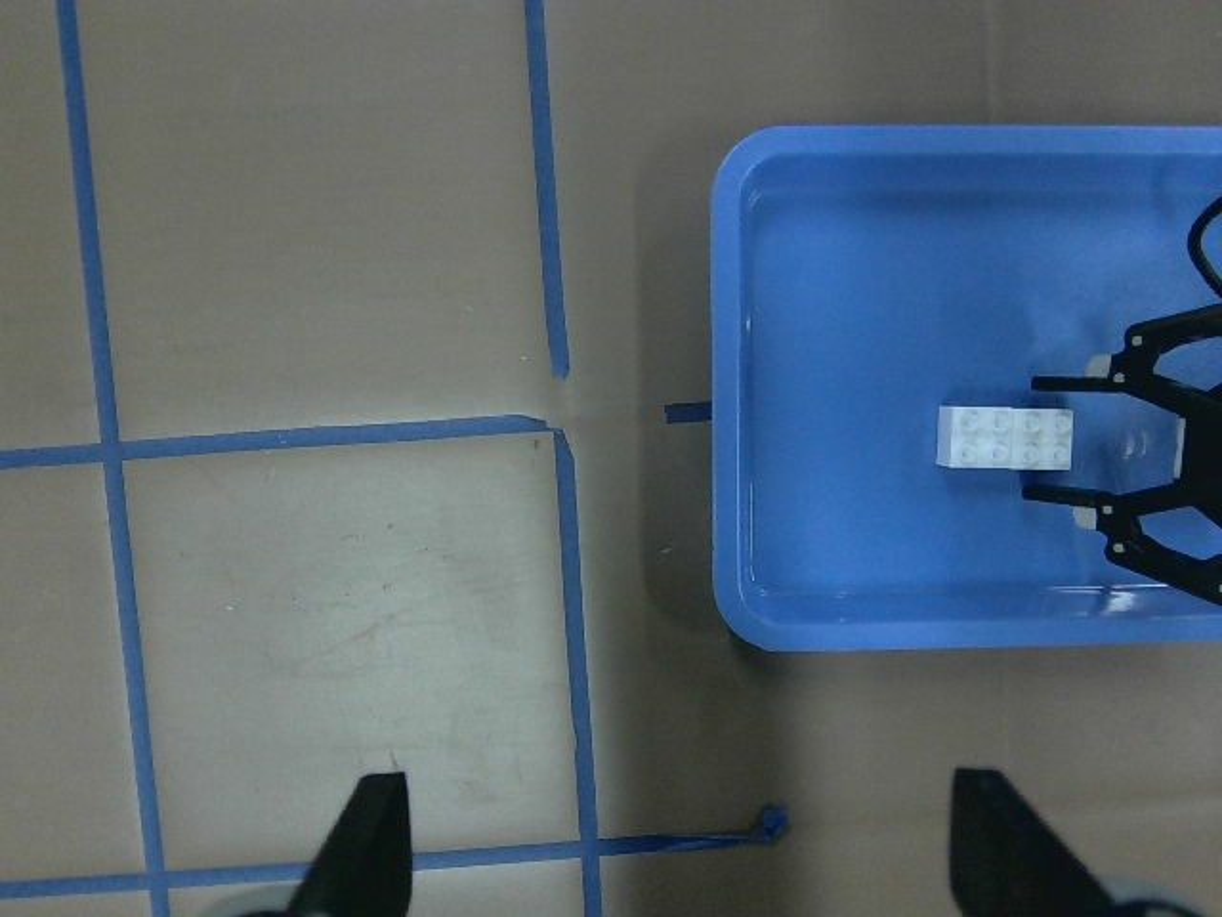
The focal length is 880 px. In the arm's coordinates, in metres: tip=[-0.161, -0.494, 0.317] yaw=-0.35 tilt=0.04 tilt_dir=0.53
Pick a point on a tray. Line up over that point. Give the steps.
Tray: pixel (860, 249)
Where the gripper would land: (623, 523)
Offset right in the image ≈ 0.128 m
Offset up in the image ≈ 0.147 m
Image right, in the arm's axes = (cos(yaw), sin(yaw)) = (cos(-0.35), sin(-0.35)) = (0.939, -0.343)
Image up, in the arm's axes = (-sin(yaw), cos(yaw)) = (0.343, 0.939)
Move = offset right × image right + offset up × image up = 0.128 × (0.939, -0.343) + 0.147 × (0.343, 0.939) = (0.171, 0.094) m
Target = tip + move = (-0.161, -0.494) + (0.171, 0.094) = (0.010, -0.400) m
Length of the move = √(0.171² + 0.094²) = 0.195 m
Lined up before the move (within 0.02 m)? 0.195 ≥ 0.02, so no
